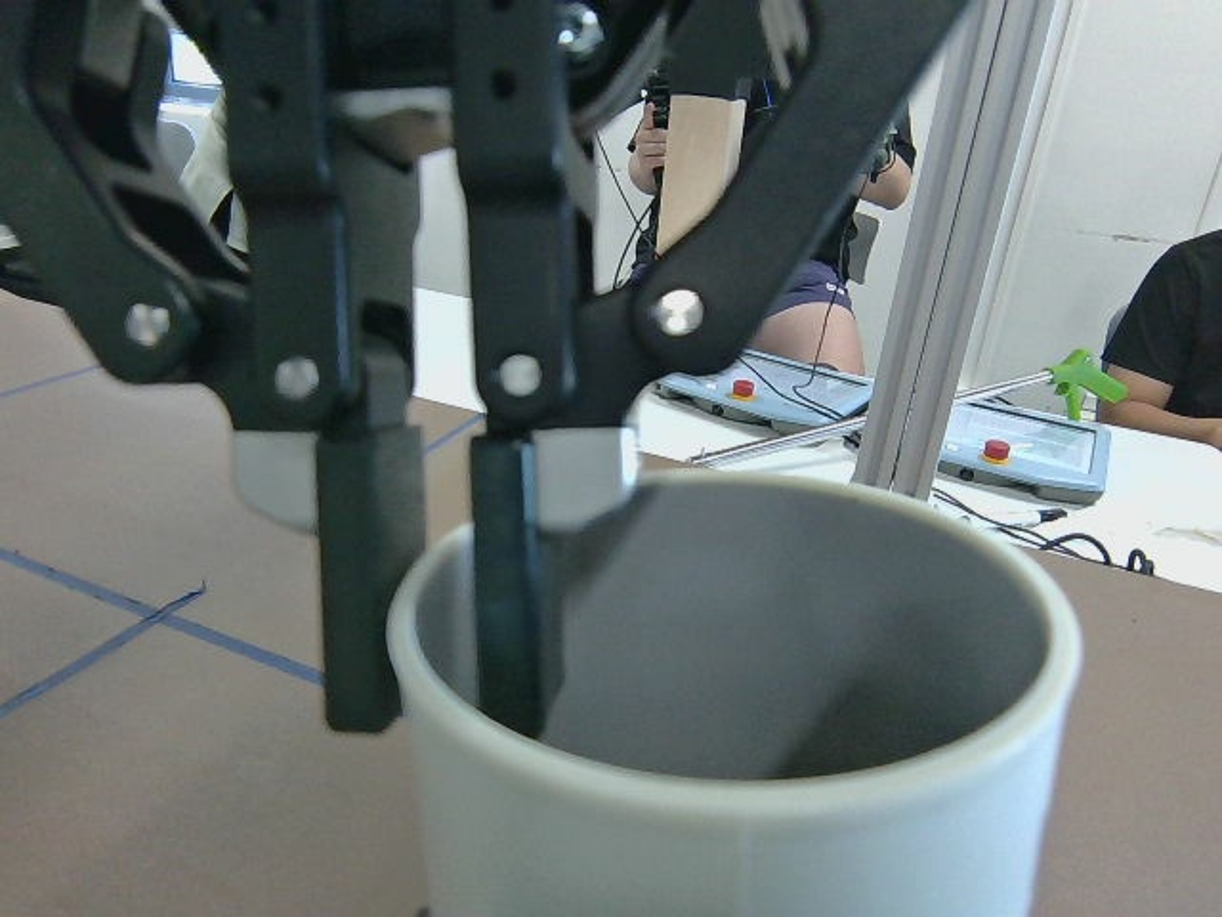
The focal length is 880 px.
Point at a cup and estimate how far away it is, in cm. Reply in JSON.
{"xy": [764, 822], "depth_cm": 8.2}
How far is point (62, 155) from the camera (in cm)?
10.1
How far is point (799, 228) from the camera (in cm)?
9.4
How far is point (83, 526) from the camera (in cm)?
63.3
